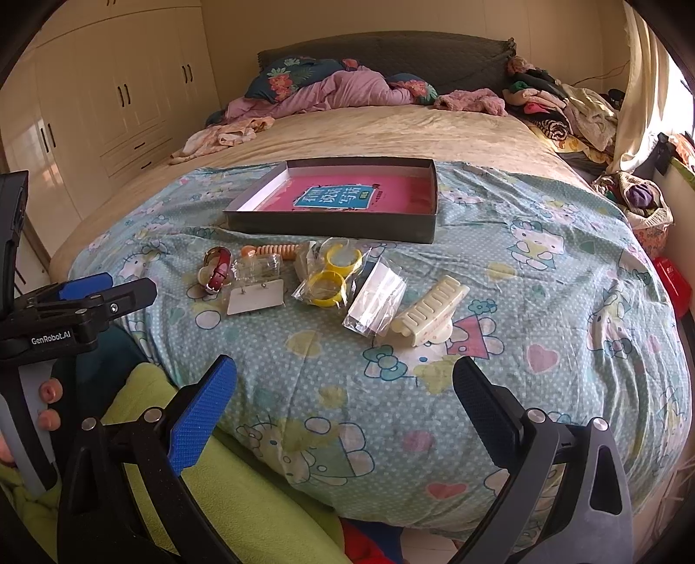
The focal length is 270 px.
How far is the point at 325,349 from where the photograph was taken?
0.756 feet

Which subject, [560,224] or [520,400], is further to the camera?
[560,224]

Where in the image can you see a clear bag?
(376, 300)

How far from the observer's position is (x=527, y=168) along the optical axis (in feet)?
1.673

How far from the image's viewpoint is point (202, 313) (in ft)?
0.898

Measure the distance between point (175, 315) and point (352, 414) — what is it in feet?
0.783

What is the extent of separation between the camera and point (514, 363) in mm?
188

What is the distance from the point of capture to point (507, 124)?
0.886 m

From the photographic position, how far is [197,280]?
1.042 feet

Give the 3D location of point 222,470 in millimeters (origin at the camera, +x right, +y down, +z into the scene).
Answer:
(-113, 170, 183)

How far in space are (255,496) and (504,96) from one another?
7.549 ft

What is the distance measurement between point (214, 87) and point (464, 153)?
2989mm

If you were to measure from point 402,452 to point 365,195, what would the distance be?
359 millimetres

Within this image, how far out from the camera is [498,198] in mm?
378

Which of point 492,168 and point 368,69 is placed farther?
point 368,69

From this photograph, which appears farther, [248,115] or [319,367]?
[248,115]

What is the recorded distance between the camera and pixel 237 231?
1.225 feet

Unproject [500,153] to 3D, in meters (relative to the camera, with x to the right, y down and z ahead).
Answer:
(0.442, -0.375, 0.599)
